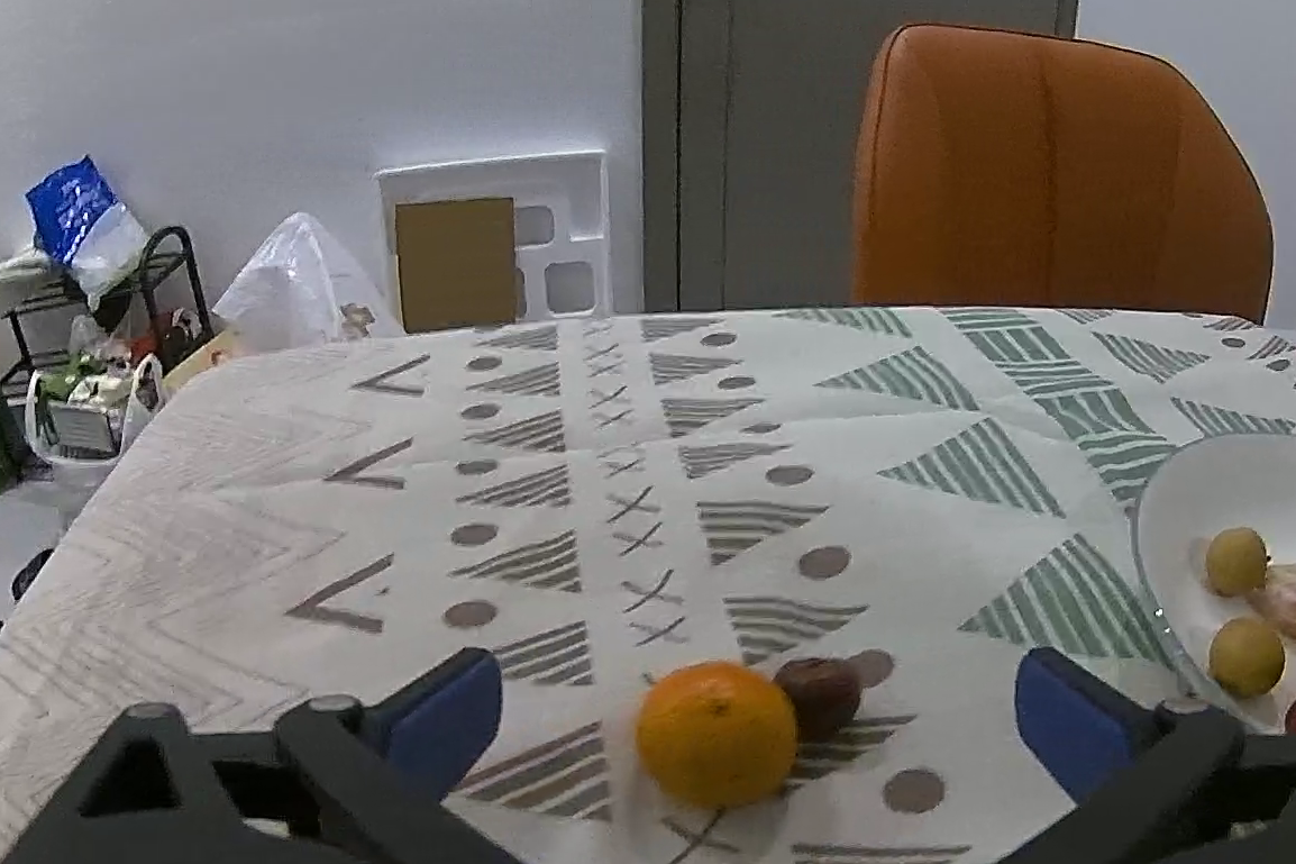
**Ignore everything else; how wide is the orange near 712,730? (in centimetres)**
4.3 cm

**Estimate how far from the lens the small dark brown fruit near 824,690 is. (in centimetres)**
23.5 cm

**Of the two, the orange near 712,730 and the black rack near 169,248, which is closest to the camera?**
the orange

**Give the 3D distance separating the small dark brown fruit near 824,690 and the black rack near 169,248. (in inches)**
71.6 in

